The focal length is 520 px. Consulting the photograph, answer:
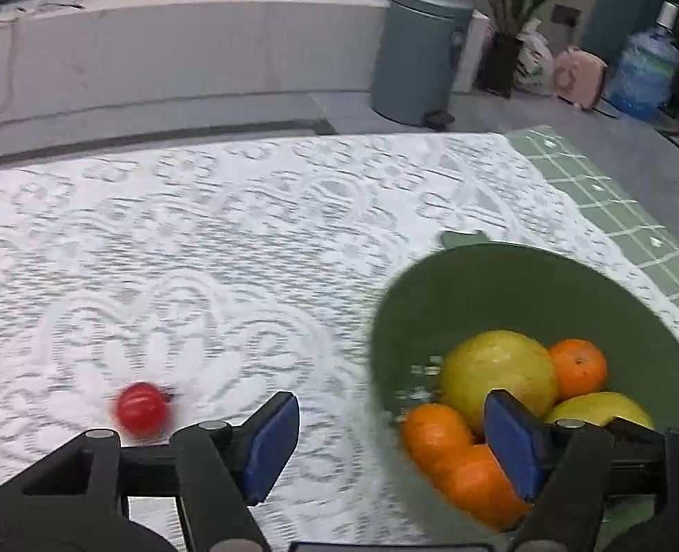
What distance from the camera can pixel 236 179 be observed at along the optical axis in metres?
0.45

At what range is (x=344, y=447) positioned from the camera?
0.913ft

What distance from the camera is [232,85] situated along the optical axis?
1.47 meters

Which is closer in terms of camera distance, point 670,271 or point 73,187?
point 73,187

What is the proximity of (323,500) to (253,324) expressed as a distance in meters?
0.13

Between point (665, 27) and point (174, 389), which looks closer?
point (174, 389)

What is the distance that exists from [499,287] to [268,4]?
1.32 metres

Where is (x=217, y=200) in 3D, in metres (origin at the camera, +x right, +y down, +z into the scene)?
(-0.103, -0.063, 0.427)

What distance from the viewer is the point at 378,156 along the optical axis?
516 millimetres

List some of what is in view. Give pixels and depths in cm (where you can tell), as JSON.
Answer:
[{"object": "small red fruit", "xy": [143, 409], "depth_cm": 25.2}, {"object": "lace cloth", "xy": [110, 259]}, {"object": "green bowl", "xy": [649, 320], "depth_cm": 27.4}]

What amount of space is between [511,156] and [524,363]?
14.64 inches

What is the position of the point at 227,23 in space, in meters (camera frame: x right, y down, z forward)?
(-0.330, -0.712, 1.330)

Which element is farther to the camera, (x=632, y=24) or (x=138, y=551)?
(x=632, y=24)

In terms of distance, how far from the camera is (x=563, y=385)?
280mm

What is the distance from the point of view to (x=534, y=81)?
6.087 feet

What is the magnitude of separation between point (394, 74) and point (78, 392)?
1.39 meters

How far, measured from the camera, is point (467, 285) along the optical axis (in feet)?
0.98

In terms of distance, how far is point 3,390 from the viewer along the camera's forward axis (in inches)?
10.45
